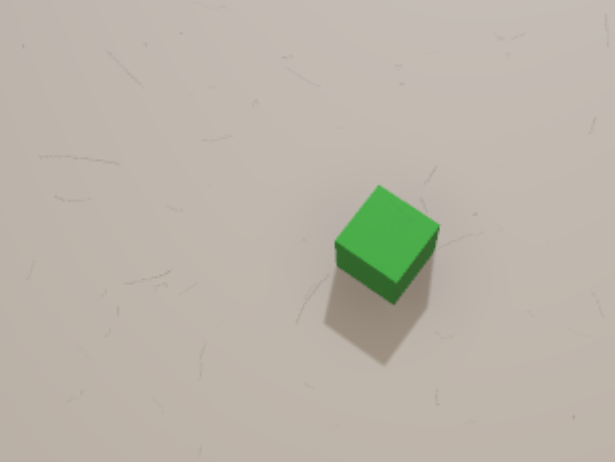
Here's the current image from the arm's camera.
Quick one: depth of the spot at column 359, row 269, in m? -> Roughly 0.389 meters.
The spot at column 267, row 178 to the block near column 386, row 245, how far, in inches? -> Roughly 2.9 inches.
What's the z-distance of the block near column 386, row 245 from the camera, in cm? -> Roughly 37.8 centimeters.
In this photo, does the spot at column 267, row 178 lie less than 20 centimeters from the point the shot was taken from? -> No.
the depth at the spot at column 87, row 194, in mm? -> Roughly 426 millimeters.
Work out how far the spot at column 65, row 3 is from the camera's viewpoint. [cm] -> Roughly 46.3 centimeters.
